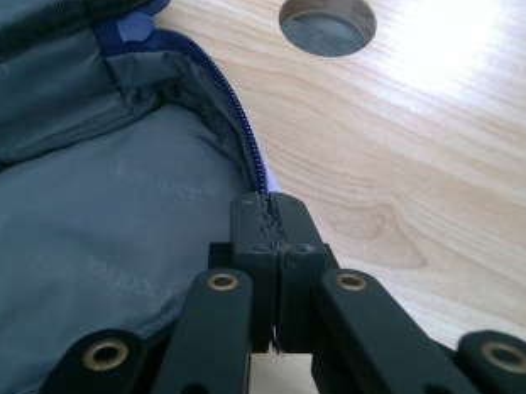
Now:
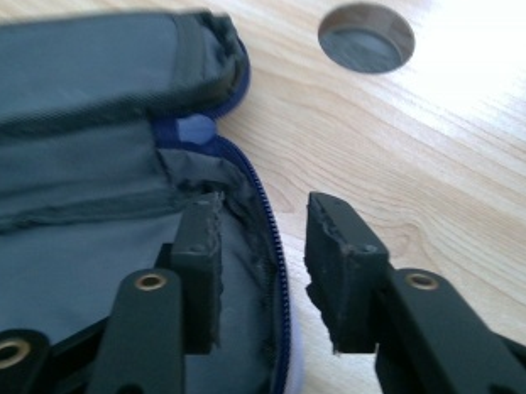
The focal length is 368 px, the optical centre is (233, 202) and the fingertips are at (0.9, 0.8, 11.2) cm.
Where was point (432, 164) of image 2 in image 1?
[401, 142]
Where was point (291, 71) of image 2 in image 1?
[254, 60]
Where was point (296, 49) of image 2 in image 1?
[258, 37]
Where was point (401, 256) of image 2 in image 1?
[377, 237]
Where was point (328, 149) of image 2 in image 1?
[297, 135]
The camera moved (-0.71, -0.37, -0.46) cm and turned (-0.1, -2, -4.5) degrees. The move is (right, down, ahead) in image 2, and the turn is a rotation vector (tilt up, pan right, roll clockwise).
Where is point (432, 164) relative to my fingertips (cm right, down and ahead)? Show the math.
In image 1: (401, 142)
Lens distortion: small
With the camera's turn undone = (401, 142) rotated by (0.1, 2, 4.5) degrees = (421, 154)
Disparity in x = 421 − 432 = -11 px
Pixels from centre = 421 − 233 = 188 px
Depth = (focal length × move right − pixels from centre × move ahead) ÷ disparity = (368 × (-0.71) − 188 × (-0.46)) ÷ (-11) = (-261.28 − (-86.48)) ÷ (-11) = -174.8 ÷ (-11) = 15.9 cm
Right of the camera = (x − centre x) × depth ÷ focal length = (432 − 233) × 15.9 ÷ 368 = 8.6 cm
Down from the camera = (y − centre y) × depth ÷ focal length = (164 − 202) × 15.9 ÷ 368 = -1.6 cm
Offset = (right, down, depth) − fingertips = (8.6, -1.6, 15.9) − (0.9, 0.8, 11.2) = (7.7, -2.4, 4.7) cm
Between the fingers? no
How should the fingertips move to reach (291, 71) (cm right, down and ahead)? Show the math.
In image 1: (254, 60)
Lens distortion: small
With the camera's turn undone = (254, 60) rotated by (0.1, 2, 4.5) degrees = (278, 61)
Disparity in x = 278 − 291 = -13 px
Pixels from centre = 278 − 233 = 45 px
Depth = (focal length × move right − pixels from centre × move ahead) ÷ disparity = (368 × (-0.71) − 45 × (-0.46)) ÷ (-13) = (-261.28 − (-20.7)) ÷ (-13) = -240.58 ÷ (-13) = 18.5 cm
Right of the camera = (x − centre x) × depth ÷ focal length = (291 − 233) × 18.5 ÷ 368 = 2.9 cm
Down from the camera = (y − centre y) × depth ÷ focal length = (71 − 202) × 18.5 ÷ 368 = -6.6 cm
Offset = (right, down, depth) − fingertips = (2.9, -6.6, 18.5) − (0.9, 0.8, 11.2) = (2.0, -7.4, 7.3) cm
Between the fingers? no
